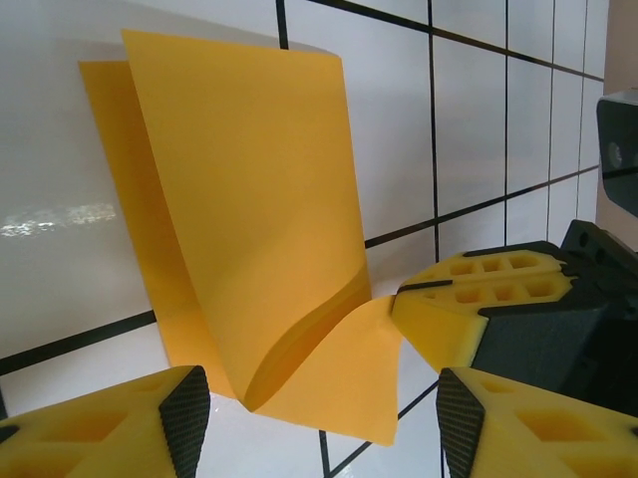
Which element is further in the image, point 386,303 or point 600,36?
point 600,36

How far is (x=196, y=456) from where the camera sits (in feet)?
0.29

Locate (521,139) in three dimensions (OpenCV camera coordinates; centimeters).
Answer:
(15.7, -7.8, 30.1)

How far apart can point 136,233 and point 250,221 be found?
37 mm

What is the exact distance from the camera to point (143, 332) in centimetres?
11.4

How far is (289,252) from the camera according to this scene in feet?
0.48

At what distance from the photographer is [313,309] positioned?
0.16 meters

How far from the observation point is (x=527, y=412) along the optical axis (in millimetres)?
69

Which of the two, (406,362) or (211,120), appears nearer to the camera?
(211,120)

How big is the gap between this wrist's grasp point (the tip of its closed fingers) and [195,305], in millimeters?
52

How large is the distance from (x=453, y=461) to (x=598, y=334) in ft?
0.27

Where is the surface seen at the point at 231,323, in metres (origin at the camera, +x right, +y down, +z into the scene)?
(-0.029, 0.027, 0.132)

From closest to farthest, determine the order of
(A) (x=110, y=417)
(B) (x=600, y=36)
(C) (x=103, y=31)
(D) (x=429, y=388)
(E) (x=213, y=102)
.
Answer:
(A) (x=110, y=417), (C) (x=103, y=31), (E) (x=213, y=102), (D) (x=429, y=388), (B) (x=600, y=36)

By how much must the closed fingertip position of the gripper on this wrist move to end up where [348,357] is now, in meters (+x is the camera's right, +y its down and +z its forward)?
(0.012, 0.016, 0.077)

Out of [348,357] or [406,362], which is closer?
[348,357]

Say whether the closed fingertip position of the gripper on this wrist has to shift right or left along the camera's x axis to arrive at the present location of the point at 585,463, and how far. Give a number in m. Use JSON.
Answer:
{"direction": "right", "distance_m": 0.038}

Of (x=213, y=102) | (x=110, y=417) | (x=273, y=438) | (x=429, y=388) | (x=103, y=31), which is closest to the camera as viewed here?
(x=110, y=417)

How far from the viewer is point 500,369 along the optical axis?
140mm

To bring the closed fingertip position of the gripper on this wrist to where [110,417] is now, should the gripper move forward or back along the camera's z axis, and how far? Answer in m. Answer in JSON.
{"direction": "back", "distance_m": 0.023}

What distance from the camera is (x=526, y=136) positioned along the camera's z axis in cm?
30.7

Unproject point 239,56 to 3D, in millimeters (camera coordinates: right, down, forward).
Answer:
(-25, -59, 125)

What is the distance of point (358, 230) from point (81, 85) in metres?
0.11

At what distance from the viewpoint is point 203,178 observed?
119 millimetres

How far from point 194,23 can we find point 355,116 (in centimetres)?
7.5

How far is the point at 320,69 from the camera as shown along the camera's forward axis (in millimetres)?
149

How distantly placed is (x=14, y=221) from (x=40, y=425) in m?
0.05

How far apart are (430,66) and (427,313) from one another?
13.1 centimetres
